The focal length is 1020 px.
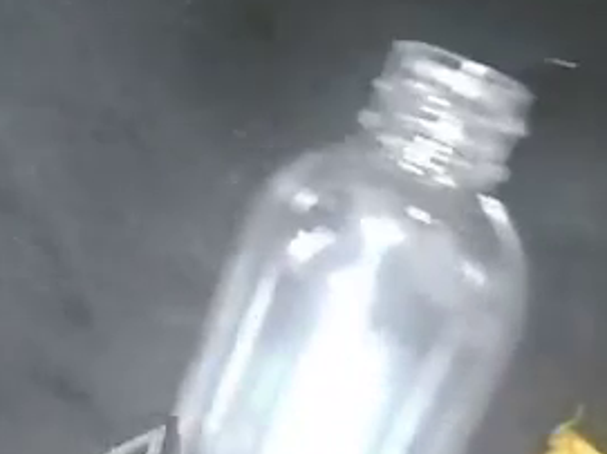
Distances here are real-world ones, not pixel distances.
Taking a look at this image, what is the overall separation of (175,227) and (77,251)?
0.059 ft

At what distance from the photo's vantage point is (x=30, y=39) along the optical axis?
0.546 feet

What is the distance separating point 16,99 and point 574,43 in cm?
9.0

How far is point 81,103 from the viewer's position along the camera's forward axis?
16.9cm

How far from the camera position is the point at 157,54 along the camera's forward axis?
0.547ft

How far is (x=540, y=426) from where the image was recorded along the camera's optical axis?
182 mm

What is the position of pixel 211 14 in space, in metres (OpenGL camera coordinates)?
(-0.015, 0.034, -0.165)

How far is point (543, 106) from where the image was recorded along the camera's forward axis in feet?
0.546

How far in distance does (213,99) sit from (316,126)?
0.017 m

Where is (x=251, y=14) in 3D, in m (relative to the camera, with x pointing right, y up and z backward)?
(-0.008, 0.033, -0.165)

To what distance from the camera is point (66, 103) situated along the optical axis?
0.169 meters

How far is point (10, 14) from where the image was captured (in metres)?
0.165

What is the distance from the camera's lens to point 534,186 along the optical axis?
17.1 cm

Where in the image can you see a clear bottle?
(343, 417)
